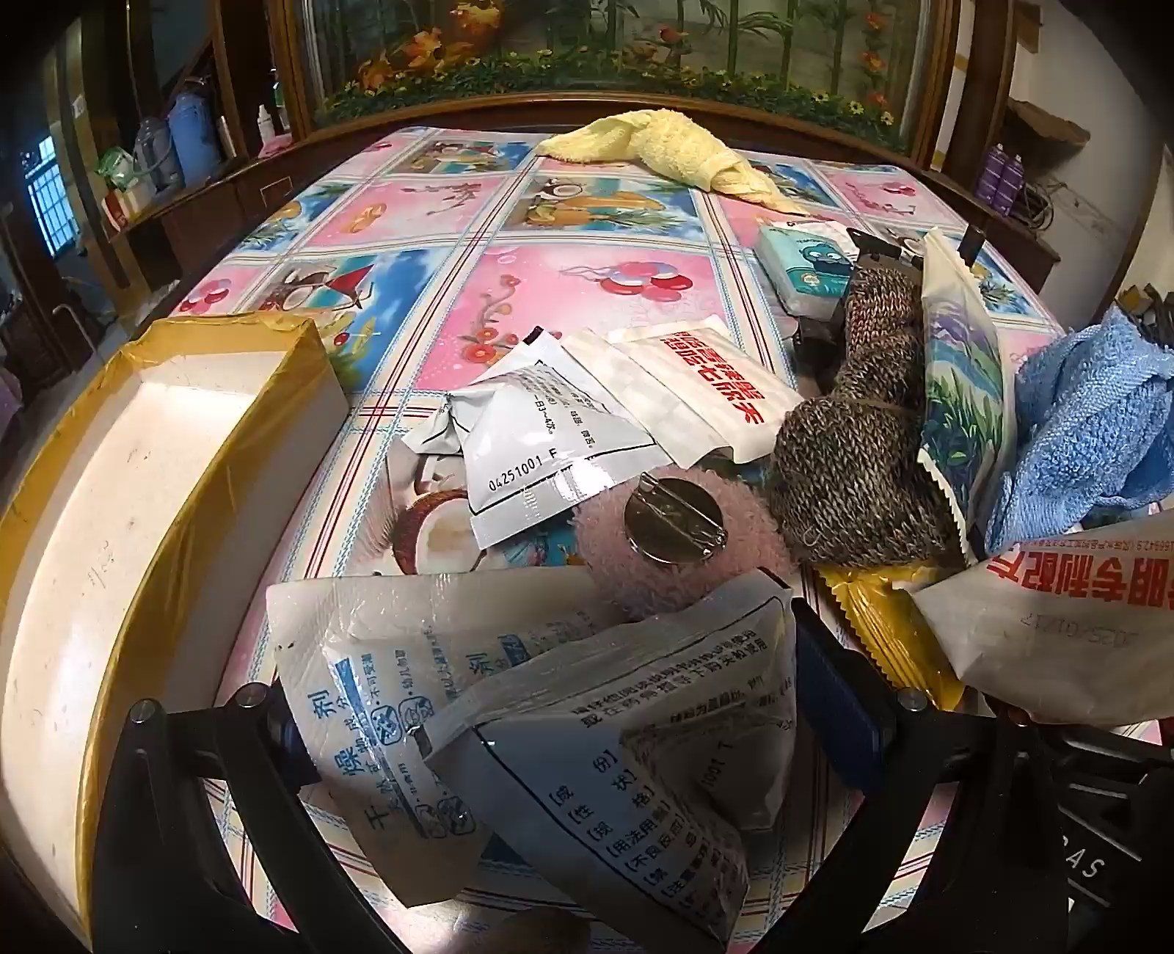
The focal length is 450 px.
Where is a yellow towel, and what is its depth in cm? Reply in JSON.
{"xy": [661, 151], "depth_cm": 29.1}
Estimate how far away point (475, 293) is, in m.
0.200
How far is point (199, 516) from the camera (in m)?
0.085
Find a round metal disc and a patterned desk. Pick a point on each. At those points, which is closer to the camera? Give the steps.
Round metal disc: pixel (667, 533), depth: about 10.0 cm
Patterned desk: pixel (514, 294), depth: about 19.9 cm
Compare the depths: 10.0 < 19.9
Closer to the camera: round metal disc
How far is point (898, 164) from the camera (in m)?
0.783
